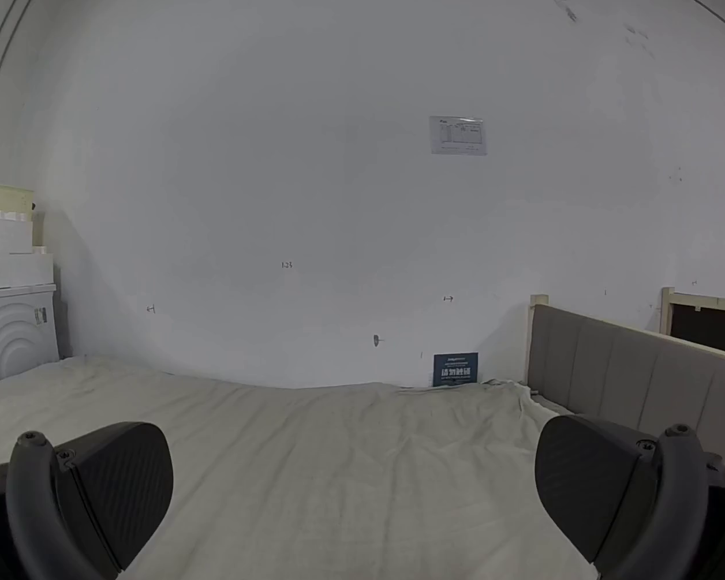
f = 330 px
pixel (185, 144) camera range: 1.179 m
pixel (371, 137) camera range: 1.163 m
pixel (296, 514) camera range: 0.519 m
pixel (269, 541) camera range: 0.444 m
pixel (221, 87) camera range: 1.151 m
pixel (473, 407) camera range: 0.962 m
